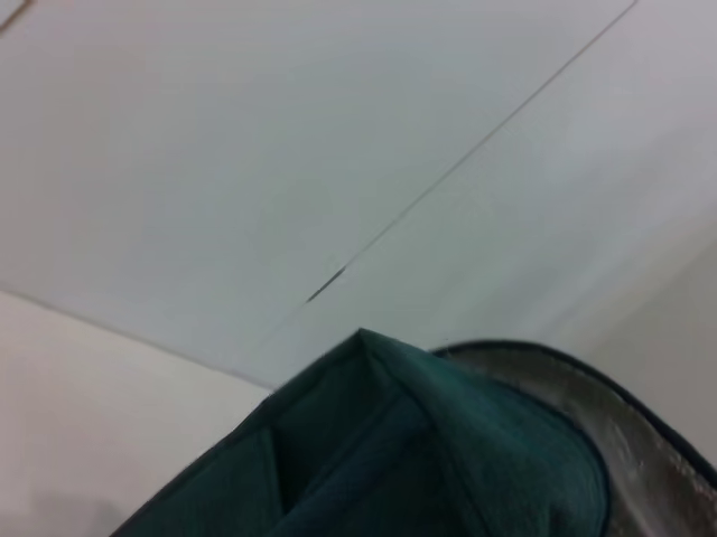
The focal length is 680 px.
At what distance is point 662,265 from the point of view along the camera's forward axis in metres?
1.420

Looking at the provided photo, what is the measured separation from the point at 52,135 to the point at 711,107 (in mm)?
867

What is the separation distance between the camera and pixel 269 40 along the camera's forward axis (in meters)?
0.403

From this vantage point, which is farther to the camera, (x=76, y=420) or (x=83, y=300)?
(x=83, y=300)

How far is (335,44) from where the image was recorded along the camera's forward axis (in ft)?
1.428

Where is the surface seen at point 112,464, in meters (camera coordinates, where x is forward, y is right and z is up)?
(0.386, -0.134, -0.109)

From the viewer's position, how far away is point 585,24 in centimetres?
59.4

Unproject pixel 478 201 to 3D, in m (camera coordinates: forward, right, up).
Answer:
(0.710, 0.132, 0.073)

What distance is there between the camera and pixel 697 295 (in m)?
1.570

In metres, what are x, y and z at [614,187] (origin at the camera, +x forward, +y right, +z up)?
(0.916, 0.350, 0.113)

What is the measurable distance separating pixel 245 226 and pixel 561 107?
352mm

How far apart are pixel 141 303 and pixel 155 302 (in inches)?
0.43

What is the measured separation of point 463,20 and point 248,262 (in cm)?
24.3

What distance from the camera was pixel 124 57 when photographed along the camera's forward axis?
356mm

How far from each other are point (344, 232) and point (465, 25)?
196mm

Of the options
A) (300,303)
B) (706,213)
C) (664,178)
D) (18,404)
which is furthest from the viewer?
(706,213)

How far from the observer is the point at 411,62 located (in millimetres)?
491

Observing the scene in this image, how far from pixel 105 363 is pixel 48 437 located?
0.376 feet

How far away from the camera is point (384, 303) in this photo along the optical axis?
2.453 feet

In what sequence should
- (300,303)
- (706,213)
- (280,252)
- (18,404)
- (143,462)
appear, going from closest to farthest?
(18,404)
(143,462)
(280,252)
(300,303)
(706,213)

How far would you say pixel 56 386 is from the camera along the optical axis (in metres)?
0.395

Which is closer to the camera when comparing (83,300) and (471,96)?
(83,300)

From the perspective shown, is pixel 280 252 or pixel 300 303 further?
pixel 300 303
